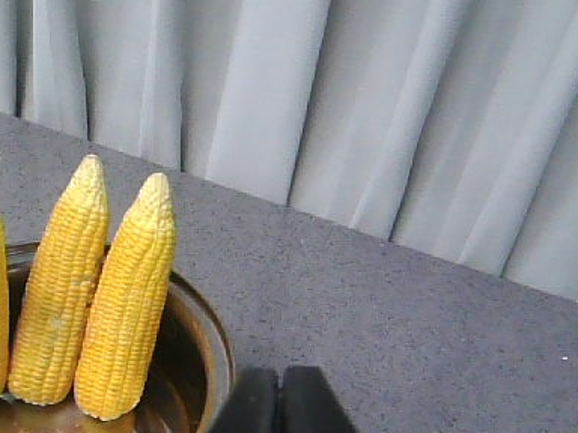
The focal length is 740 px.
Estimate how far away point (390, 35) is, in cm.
70.7
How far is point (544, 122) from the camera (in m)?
0.676
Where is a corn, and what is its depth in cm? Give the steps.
Position in the image: (63, 275)
Opposite edges: (33, 401), (93, 155)
Span in the image = √((93 - 33)² + (401 - 155)²) = 253 px
Real span ≈ 17.7 cm
Depth = focal length × real span / span in the image = 740 × 17.7 / 253 = 51.8 cm
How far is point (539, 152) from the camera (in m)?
0.696
